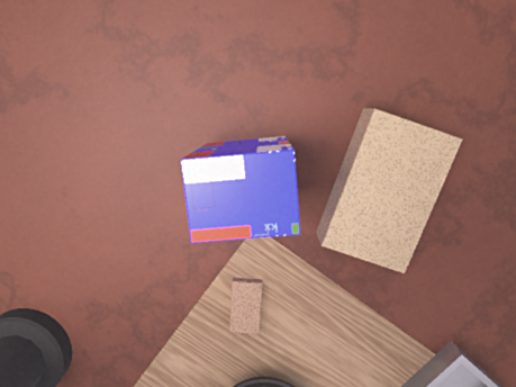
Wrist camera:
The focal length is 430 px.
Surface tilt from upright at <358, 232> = 90°
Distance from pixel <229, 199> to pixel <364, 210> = 0.138 m
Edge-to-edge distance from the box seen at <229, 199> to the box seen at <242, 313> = 0.075 m
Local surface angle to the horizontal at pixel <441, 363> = 89°
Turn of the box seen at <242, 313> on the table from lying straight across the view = 86°
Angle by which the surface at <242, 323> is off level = 0°
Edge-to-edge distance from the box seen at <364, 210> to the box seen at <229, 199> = 0.036 m
